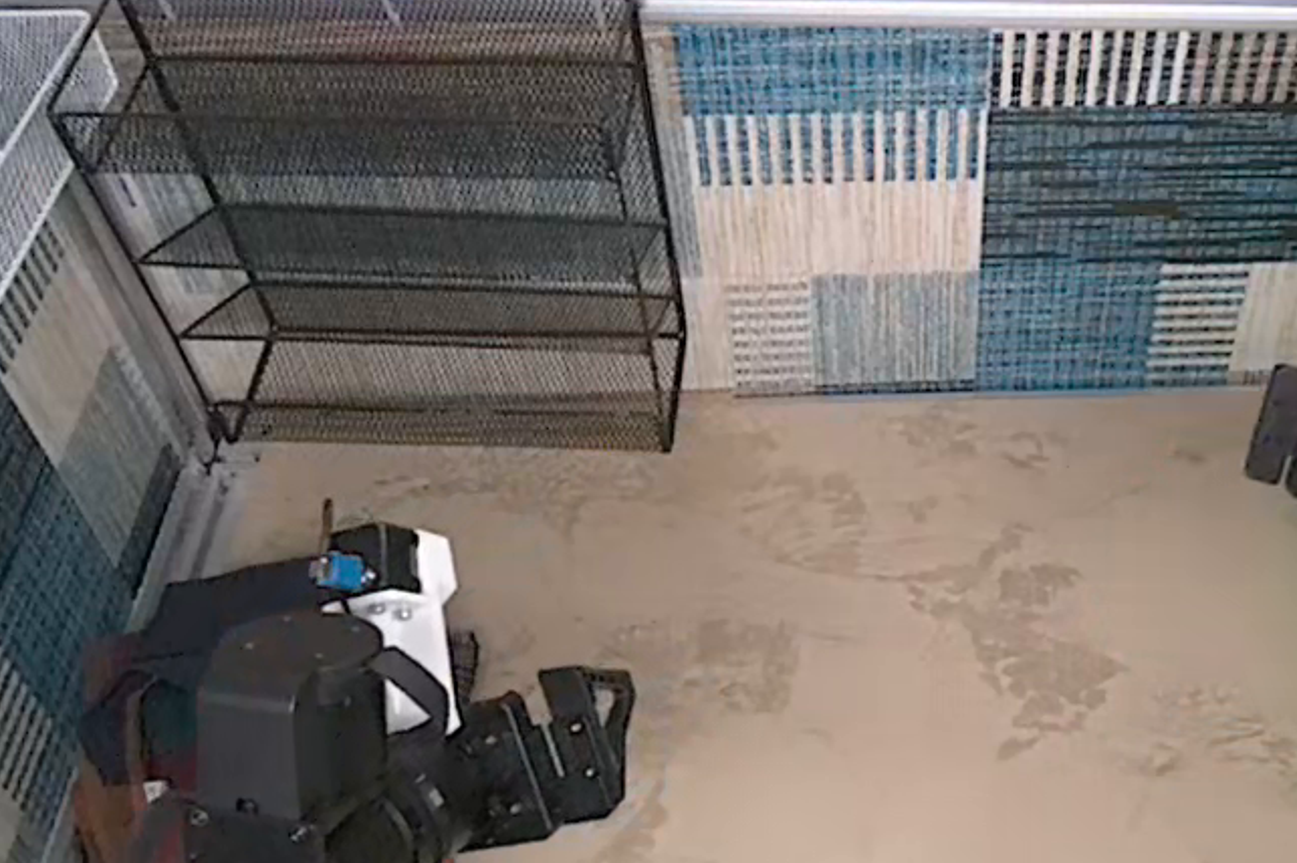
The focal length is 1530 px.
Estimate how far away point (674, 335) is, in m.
1.162
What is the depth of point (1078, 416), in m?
1.274
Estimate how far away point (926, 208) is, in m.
1.140
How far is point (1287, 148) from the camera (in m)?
1.110
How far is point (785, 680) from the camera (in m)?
1.070
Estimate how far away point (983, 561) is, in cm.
113.8
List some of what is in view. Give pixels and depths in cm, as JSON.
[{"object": "black wire shelf rack", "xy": [495, 263], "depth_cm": 116.8}]
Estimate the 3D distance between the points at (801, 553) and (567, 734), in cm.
49.6
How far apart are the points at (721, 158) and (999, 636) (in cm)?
39.9
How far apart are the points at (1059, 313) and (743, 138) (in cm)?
29.3
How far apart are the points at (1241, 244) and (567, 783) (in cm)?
74.0
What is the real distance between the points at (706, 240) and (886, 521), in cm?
25.1
